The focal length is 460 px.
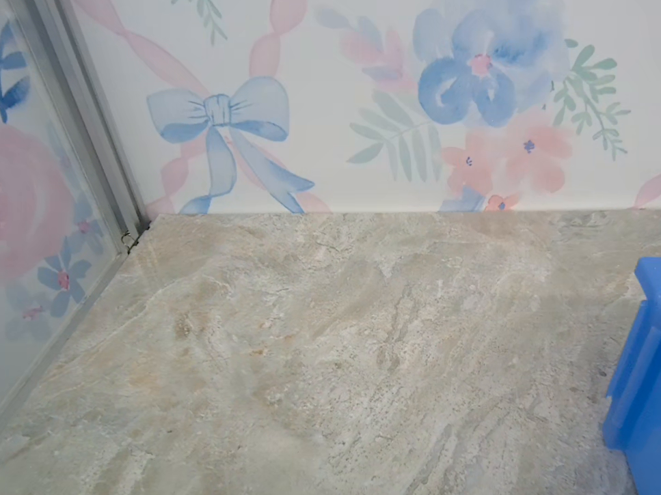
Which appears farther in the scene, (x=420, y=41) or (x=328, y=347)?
(x=420, y=41)

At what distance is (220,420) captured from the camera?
317 millimetres

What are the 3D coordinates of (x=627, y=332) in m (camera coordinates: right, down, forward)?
(0.238, 0.064, 0.331)

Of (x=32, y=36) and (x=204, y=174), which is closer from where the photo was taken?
(x=32, y=36)

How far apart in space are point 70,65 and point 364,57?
264 mm

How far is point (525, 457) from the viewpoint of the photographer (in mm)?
261

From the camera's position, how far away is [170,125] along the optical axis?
52.1cm

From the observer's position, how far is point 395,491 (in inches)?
10.17

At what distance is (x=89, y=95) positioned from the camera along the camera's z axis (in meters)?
0.490

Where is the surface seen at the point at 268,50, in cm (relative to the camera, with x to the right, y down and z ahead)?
(-5.4, -17.5, 47.1)

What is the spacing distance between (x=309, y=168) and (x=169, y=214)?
0.157 meters

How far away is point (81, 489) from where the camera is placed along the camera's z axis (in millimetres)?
291

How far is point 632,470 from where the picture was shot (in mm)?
239

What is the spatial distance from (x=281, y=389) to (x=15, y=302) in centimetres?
25.2

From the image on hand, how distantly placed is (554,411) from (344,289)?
0.647 feet

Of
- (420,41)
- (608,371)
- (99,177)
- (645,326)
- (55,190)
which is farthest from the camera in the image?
(99,177)

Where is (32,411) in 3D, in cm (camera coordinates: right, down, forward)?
(-19.6, 10.5, 34.3)

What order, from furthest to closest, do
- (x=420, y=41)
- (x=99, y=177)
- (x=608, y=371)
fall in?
(x=99, y=177)
(x=420, y=41)
(x=608, y=371)

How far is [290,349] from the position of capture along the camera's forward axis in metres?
0.359

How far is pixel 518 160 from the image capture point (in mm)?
490

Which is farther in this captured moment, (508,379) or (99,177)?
(99,177)

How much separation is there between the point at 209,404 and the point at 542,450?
223 millimetres

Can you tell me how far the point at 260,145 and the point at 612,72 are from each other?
0.372 metres
